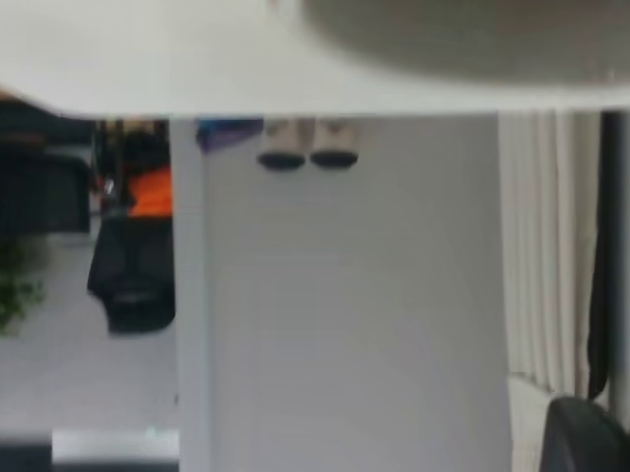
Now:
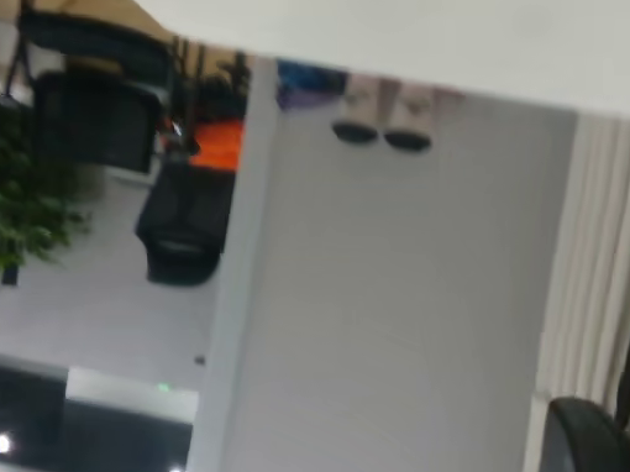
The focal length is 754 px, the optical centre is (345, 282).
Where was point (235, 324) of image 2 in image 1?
[199, 369]
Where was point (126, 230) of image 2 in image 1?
[79, 290]
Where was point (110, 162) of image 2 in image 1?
[49, 229]
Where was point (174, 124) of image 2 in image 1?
[106, 181]
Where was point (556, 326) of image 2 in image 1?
[513, 309]
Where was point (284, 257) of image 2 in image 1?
[235, 293]
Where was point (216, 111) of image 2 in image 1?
[145, 157]
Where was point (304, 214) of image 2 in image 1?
[247, 246]
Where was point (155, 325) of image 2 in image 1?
[125, 381]
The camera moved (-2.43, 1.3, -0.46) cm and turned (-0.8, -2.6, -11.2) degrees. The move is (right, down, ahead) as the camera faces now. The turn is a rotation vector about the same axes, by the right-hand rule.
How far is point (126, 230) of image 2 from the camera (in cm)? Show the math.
Match in image 1: (79, 290)
Lens distortion: small
Corrected for the turn = (79, 290) rotated by (0.8, 2.6, 11.2) degrees = (121, 232)
Shift in x = 121 - 126 = -5 px, too small to triangulate
Depth ≈ 365.2 cm
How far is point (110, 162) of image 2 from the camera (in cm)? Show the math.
Match in image 1: (49, 229)
Lens distortion: small
Corrected for the turn = (49, 229) rotated by (0.8, 2.6, 11.2) degrees = (104, 167)
Shift in x = 104 - 110 = -6 px, too small to triangulate
Depth ≈ 271.6 cm
